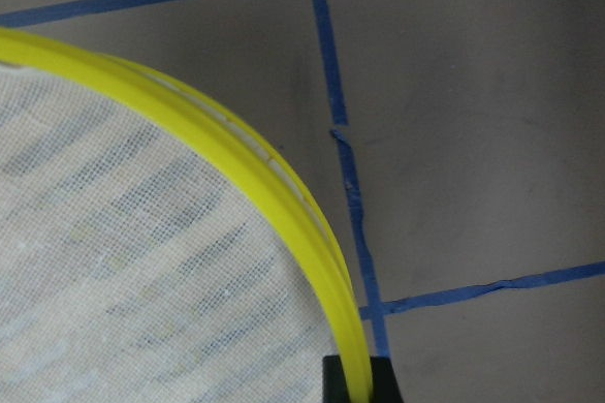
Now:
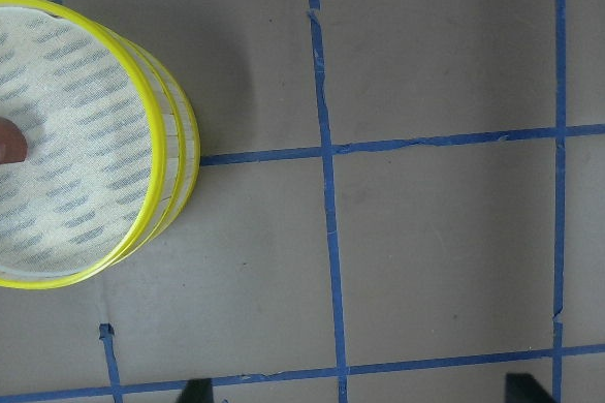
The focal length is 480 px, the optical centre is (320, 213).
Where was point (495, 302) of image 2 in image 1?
out of view
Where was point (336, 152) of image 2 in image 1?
[389, 311]
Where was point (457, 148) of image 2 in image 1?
[555, 288]
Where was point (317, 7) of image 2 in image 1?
[344, 123]
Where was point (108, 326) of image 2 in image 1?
out of view
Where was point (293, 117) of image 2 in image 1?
hidden
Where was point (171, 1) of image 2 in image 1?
hidden
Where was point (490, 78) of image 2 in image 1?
[592, 190]
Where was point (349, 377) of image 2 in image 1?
out of view
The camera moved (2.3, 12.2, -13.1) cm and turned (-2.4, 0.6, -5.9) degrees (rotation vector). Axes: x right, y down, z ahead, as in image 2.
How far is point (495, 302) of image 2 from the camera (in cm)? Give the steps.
Same point in image 1: out of view, so can't triangulate
Depth by eye ~ 51.1 cm
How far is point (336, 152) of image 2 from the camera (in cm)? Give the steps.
Same point in image 1: (389, 311)
Lens distortion: small
Corrected for the turn = (389, 311) rotated by (2.4, -0.6, 5.9) degrees = (374, 296)
Disparity in y = 296 - 152 = 144 px
Pixels from centre = 296 - 213 = 83 px
Depth = (focal length * move down - pixels from centre * move ahead) / disparity = (480 * 12.2 - 83 * (-13.1)) / 144 = (5856 - (-1087.3)) / 144 = 6943.3 / 144 = 48.2 cm
